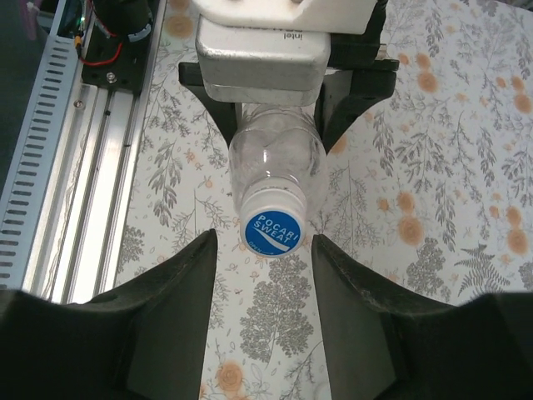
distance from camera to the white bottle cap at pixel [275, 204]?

14.5 centimeters.

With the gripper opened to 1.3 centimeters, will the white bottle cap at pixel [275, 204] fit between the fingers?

No.

